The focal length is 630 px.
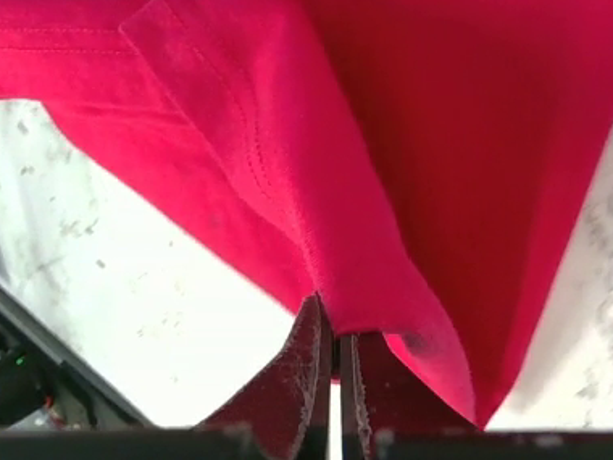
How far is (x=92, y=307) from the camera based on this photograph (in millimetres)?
483

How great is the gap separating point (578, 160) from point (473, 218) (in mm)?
40

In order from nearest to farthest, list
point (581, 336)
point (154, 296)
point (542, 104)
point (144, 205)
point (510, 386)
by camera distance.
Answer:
point (542, 104) < point (581, 336) < point (510, 386) < point (144, 205) < point (154, 296)

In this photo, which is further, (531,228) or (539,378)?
(539,378)

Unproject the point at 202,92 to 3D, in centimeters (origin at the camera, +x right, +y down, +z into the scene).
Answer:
(-3.1, -4.1, 18.9)

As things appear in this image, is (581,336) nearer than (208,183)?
Yes

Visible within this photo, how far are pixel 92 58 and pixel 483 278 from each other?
0.146 meters

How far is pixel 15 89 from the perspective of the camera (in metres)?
0.225

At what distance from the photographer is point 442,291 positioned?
218mm

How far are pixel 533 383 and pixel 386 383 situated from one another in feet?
0.471

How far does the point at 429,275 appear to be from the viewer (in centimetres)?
21.9

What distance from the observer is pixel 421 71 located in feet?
0.623

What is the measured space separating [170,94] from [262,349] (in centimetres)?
17.8

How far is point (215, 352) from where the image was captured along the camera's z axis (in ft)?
1.229

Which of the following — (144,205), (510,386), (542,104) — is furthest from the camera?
(144,205)

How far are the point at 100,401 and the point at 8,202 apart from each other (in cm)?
18.2

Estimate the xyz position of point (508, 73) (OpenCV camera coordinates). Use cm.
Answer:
(5.6, -4.3, 17.1)

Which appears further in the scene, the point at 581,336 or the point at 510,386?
the point at 510,386

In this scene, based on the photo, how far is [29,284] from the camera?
1.858 ft

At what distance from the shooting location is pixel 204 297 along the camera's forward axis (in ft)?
1.168

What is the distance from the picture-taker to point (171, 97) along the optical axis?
0.631ft

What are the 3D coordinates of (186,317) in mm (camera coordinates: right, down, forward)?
(-71, 52, 380)

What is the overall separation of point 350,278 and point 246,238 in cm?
14.1
